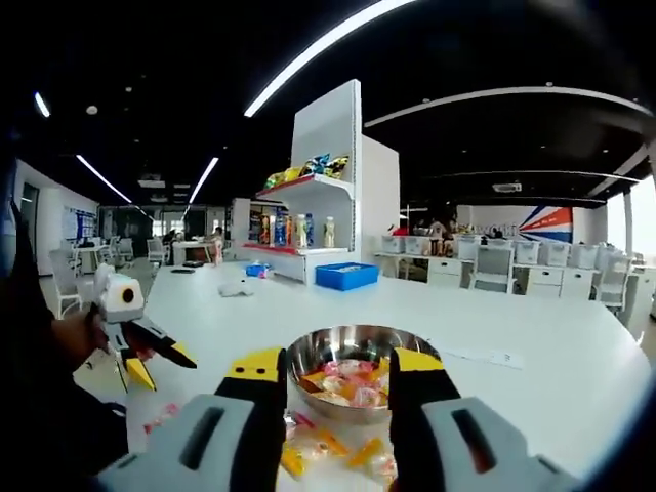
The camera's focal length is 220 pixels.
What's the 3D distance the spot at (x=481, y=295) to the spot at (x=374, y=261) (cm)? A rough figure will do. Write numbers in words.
two hundred thirty-six centimetres
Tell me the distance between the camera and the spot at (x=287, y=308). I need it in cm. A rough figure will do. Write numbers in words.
sixty-eight centimetres
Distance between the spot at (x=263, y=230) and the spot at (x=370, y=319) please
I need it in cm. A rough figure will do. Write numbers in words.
one hundred twelve centimetres
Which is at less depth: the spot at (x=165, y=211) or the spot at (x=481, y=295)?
the spot at (x=481, y=295)
